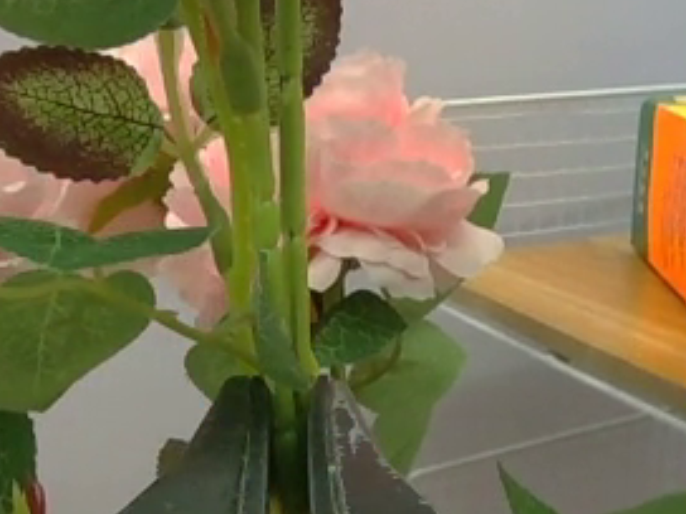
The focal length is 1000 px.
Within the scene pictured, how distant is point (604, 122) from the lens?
1.497 ft

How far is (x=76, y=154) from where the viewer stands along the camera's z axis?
134 mm

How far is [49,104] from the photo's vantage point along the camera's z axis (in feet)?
0.429

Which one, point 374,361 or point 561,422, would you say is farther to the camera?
point 561,422

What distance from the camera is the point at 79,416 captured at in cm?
43.9

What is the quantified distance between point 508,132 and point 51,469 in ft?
0.829

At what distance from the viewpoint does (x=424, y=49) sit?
1.451 feet

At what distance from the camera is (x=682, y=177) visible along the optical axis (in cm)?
36.8

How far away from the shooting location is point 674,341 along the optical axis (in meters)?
0.329

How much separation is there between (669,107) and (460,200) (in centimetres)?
21.7

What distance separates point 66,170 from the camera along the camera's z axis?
134 mm

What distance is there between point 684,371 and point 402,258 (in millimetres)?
137

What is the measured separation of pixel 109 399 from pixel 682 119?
0.265 meters

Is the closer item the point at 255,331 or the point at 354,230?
the point at 255,331

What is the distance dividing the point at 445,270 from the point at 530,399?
0.281 meters

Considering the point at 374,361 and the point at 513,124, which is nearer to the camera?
the point at 374,361

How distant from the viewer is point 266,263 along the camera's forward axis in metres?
0.131

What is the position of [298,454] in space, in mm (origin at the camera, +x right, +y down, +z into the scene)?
(-6, 25, 123)

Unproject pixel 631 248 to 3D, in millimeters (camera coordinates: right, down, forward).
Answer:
(126, -4, 441)

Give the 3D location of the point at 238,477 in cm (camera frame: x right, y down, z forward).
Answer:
(-1.1, 2.3, 10.0)

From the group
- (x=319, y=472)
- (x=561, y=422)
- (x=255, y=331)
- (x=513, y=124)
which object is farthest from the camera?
(x=561, y=422)

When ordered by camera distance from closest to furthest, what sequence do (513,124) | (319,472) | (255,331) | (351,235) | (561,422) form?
(319,472)
(255,331)
(351,235)
(513,124)
(561,422)

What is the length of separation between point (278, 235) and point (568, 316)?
0.240 m
